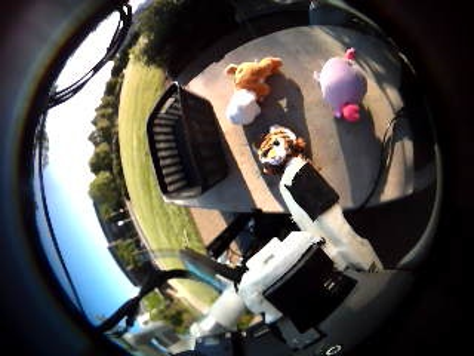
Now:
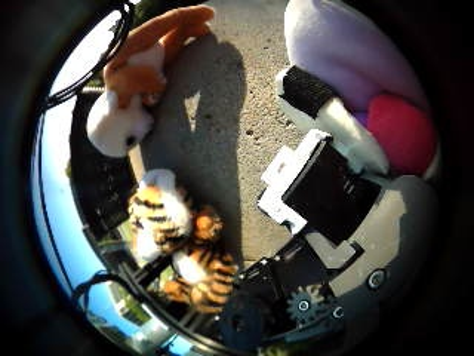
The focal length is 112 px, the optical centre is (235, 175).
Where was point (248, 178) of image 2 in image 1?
[310, 124]
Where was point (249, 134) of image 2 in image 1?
[307, 110]
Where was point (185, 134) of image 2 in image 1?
[282, 114]
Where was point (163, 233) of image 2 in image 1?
[288, 142]
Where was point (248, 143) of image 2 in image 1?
[307, 112]
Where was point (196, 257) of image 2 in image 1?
[299, 156]
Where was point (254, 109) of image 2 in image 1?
[307, 102]
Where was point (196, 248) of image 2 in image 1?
[298, 153]
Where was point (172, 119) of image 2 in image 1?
[272, 108]
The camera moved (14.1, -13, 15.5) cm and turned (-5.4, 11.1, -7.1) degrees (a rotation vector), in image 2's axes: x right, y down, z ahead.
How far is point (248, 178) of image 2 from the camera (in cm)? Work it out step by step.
In image 1: (310, 124)
Lens distortion: too large to triangulate
Estimated depth ≈ 9.3 cm
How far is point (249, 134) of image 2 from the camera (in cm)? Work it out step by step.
In image 1: (307, 110)
Lens distortion: too large to triangulate
Estimated depth ≈ 8.3 cm
